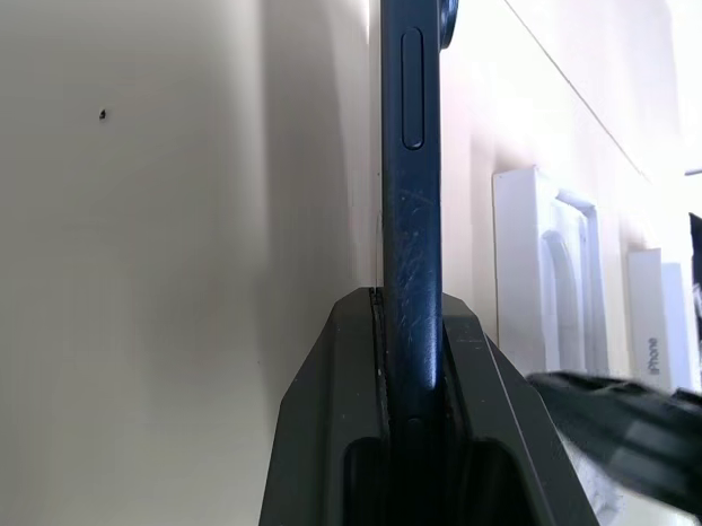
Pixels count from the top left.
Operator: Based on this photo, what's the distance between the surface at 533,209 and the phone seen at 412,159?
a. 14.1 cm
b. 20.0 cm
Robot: a
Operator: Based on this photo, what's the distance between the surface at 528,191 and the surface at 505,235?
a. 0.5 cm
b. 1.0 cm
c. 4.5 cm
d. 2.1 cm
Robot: d
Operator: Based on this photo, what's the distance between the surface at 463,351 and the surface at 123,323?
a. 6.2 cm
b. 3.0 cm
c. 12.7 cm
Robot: a
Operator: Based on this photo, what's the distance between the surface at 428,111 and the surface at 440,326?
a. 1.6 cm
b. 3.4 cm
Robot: b
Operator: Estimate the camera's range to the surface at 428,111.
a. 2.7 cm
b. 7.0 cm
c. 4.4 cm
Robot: b
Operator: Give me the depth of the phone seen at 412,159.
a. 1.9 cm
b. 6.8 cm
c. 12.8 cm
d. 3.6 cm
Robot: b
